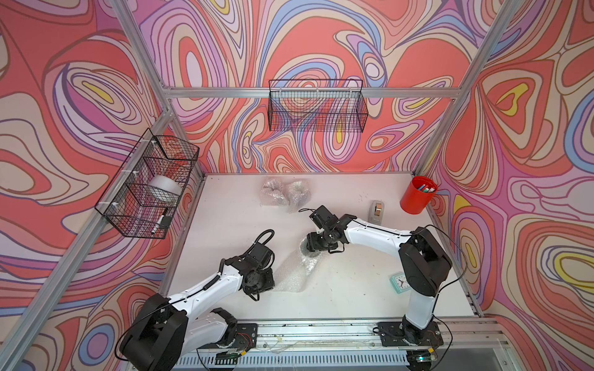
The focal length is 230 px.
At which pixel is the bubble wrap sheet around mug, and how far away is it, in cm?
(274, 192), 101.3 cm
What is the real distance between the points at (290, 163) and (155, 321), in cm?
90.9
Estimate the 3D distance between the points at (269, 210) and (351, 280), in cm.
46.6
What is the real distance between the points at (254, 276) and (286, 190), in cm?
48.5
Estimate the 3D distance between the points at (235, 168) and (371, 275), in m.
0.857
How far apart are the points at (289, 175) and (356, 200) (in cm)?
39.3
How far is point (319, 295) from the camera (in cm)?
83.0
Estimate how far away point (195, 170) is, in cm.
120.6
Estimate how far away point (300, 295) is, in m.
0.830
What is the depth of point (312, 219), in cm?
75.9
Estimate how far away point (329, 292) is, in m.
0.837
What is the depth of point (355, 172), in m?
1.266
